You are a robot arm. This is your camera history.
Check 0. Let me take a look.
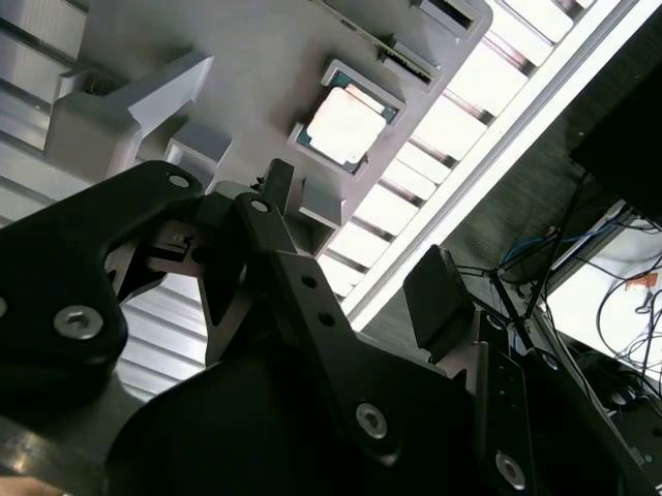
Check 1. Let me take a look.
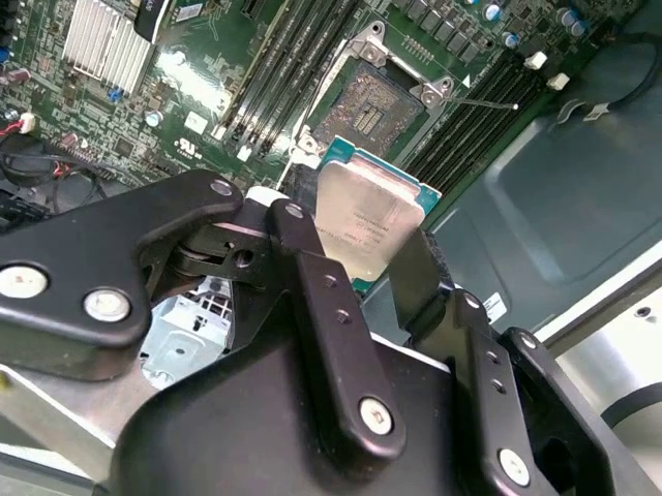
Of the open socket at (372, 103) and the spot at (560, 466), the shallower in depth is the spot at (560, 466).
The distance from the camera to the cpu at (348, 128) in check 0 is 275mm.
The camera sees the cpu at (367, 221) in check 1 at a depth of 150mm.
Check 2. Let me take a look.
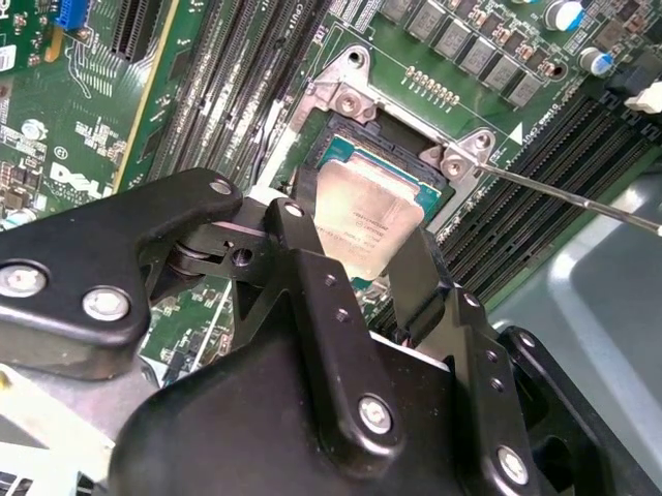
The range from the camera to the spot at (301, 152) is 157mm.
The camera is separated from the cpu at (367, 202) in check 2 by 147mm.
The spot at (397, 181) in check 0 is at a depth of 321mm.
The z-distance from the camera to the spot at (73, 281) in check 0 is 66mm.
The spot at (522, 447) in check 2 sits 72mm from the camera.
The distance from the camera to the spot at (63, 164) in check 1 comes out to 293mm.
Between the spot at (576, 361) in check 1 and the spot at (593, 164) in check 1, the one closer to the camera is the spot at (593, 164) in check 1.
